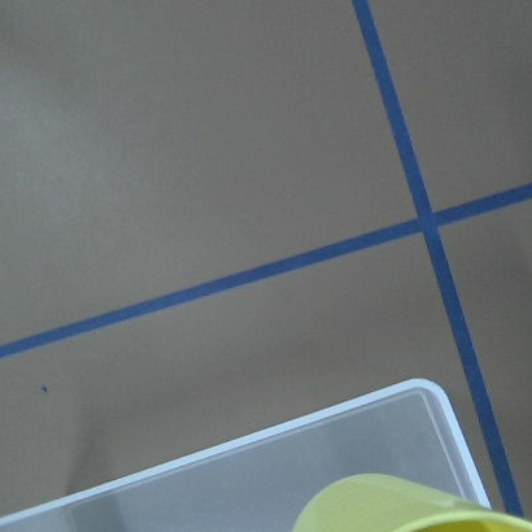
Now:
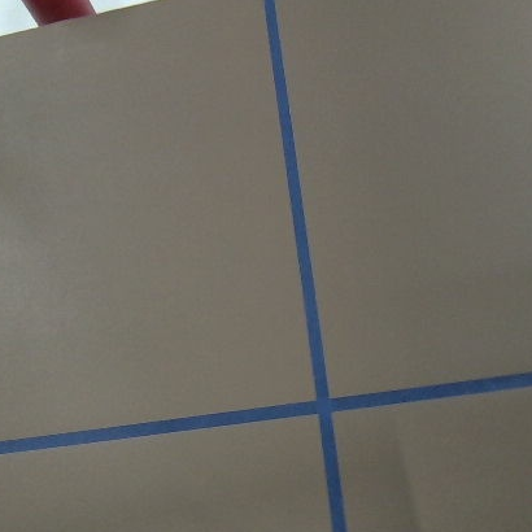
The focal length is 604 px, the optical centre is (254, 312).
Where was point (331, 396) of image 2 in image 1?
[434, 210]
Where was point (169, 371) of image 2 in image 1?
[252, 215]
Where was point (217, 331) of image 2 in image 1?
[296, 162]
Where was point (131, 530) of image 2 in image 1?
[247, 378]
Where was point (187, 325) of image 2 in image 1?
[262, 161]
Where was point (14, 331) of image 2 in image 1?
[85, 204]
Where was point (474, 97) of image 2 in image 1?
out of view
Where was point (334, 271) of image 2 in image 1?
[417, 66]
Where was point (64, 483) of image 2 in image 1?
[171, 345]
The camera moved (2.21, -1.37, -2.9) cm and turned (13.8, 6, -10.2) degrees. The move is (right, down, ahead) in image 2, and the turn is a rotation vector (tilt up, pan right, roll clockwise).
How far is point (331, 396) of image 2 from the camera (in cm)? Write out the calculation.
Same point in image 1: (434, 210)
Lens distortion: small
Corrected for the turn = (434, 210) rotated by (-13.8, -6, 10.2) degrees = (368, 383)
Disparity in x = 368 − 331 = 37 px
Pixels from centre = 368 − 254 = 114 px
Depth = (focal length × move right − pixels from centre × move ahead) / disparity = (604 × 2.21 − 114 × (-2.9)) / 37 = (1334.84 − (-330.6)) / 37 = 1665.44 / 37 = 45.0 cm
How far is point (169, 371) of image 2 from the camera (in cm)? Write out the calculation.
Same point in image 1: (252, 215)
Lens distortion: small
Corrected for the turn = (252, 215) rotated by (-13.8, -6, 10.2) degrees = (193, 356)
Disparity in x = 193 − 169 = 24 px
Pixels from centre = 193 − 254 = -61 px
Depth = (focal length × move right − pixels from centre × move ahead) / disparity = (604 × 2.21 − (-61) × (-2.9)) / 24 = (1334.84 − 176.9) / 24 = 1157.94 / 24 = 48.2 cm
